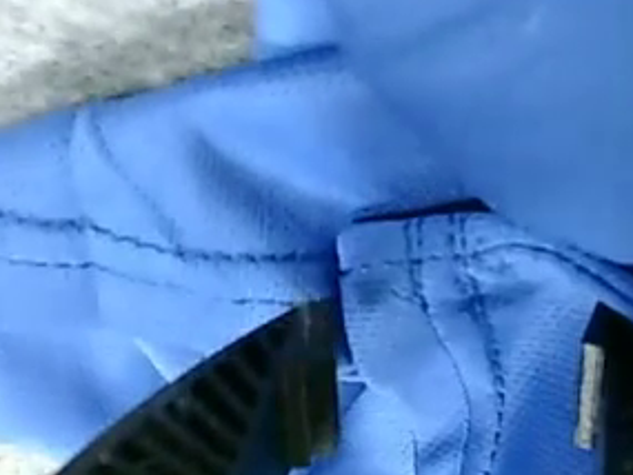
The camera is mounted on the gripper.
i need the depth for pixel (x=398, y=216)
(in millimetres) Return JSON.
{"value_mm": 130}
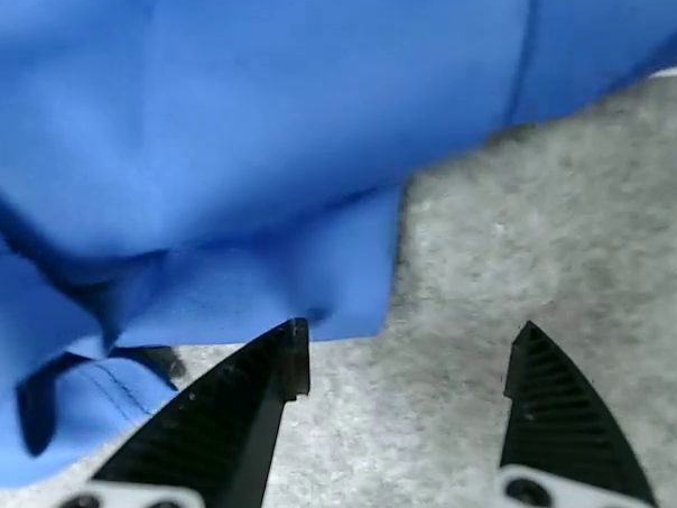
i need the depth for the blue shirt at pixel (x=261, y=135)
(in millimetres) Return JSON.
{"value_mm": 114}
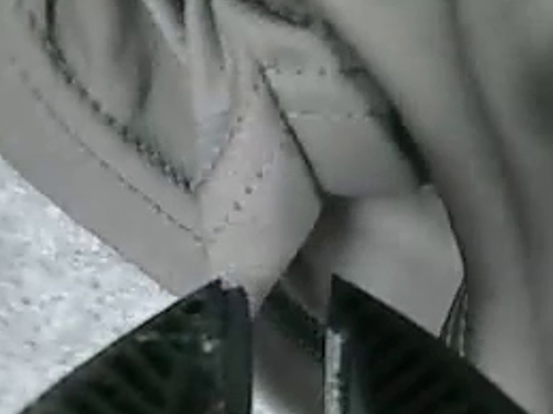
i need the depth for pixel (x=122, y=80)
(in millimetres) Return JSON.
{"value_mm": 140}
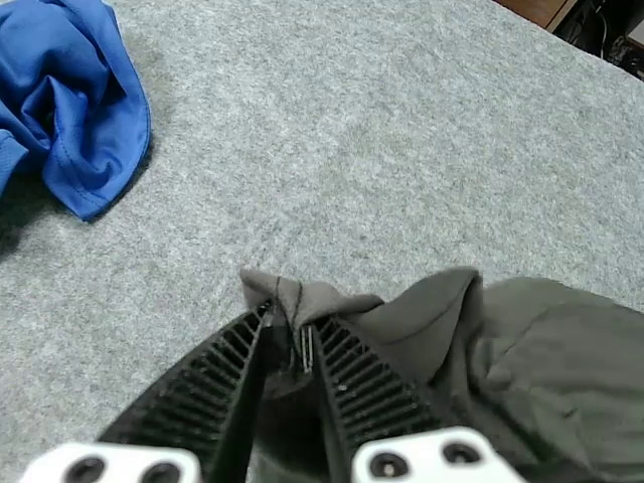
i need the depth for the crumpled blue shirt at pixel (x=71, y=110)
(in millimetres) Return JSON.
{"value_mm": 288}
